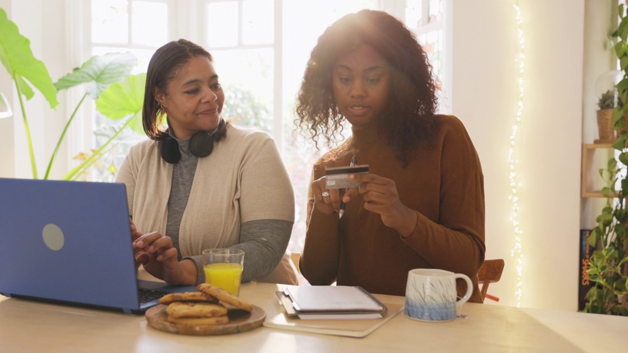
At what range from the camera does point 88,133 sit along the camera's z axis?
4654 millimetres

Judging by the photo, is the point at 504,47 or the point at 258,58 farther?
the point at 258,58

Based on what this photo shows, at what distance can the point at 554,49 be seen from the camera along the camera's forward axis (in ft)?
9.96

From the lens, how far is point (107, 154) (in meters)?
4.54

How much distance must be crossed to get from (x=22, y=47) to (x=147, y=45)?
4.48 feet

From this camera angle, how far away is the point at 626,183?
273cm

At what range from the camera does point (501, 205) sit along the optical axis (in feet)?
10.5

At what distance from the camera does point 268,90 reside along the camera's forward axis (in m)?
4.45

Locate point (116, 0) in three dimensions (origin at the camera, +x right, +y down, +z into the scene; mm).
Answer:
(-1467, -1306, 4559)

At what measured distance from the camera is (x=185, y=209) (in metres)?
1.69

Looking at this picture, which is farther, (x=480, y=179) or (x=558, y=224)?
(x=558, y=224)

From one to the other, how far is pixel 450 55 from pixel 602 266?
4.59 feet

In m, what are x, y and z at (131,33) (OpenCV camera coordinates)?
(-1.36, -1.06, 4.58)

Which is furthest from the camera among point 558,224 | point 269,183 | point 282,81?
point 282,81

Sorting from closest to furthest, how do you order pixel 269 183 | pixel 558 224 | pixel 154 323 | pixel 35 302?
pixel 154 323
pixel 35 302
pixel 269 183
pixel 558 224

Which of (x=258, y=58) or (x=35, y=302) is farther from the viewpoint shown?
(x=258, y=58)

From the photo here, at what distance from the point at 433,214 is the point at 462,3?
78.7 inches

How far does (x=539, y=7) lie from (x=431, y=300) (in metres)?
2.37

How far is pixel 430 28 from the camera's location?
152 inches

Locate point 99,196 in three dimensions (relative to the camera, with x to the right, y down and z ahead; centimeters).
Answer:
(-38, 4, 107)

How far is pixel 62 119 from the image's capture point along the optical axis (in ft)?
14.9

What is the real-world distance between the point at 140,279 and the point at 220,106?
56 cm

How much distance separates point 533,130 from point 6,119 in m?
3.26
